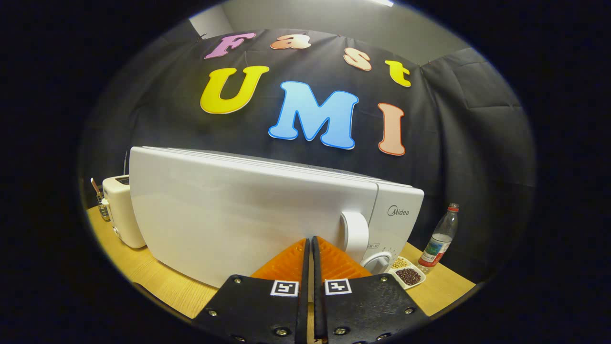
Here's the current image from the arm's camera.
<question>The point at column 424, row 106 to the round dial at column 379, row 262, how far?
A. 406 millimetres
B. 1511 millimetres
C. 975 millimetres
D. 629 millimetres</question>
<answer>C. 975 millimetres</answer>
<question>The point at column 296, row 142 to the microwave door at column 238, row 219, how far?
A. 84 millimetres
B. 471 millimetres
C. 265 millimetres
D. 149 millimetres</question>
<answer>B. 471 millimetres</answer>
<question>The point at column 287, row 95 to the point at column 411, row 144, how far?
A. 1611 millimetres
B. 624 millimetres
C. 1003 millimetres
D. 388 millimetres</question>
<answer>B. 624 millimetres</answer>
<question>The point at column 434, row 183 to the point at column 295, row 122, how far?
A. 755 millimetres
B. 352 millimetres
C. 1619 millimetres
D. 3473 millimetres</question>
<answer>A. 755 millimetres</answer>
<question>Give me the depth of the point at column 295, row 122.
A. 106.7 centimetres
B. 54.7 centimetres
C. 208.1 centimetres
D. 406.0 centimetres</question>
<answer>B. 54.7 centimetres</answer>
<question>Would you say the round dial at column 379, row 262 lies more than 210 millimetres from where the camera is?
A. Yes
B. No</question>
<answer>B. No</answer>
